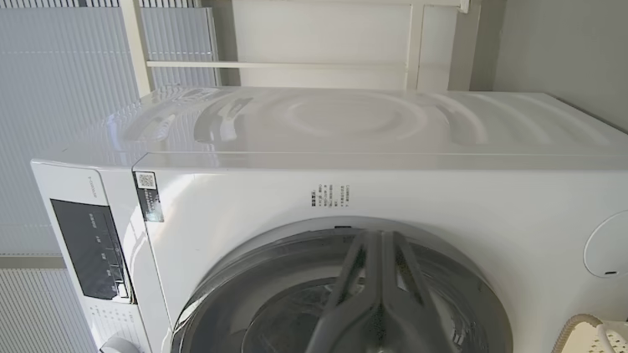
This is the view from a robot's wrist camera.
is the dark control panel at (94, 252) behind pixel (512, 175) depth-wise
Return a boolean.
true
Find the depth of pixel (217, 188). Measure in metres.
Its depth is about 0.494 m.
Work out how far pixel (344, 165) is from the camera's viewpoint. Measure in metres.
The depth is 0.479 m.
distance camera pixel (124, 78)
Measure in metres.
1.311 m or so.
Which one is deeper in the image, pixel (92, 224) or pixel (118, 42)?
Pixel (118, 42) is further.
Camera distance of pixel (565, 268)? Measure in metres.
That's 0.512 m.
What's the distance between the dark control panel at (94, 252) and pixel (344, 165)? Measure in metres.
I get 0.325 m.
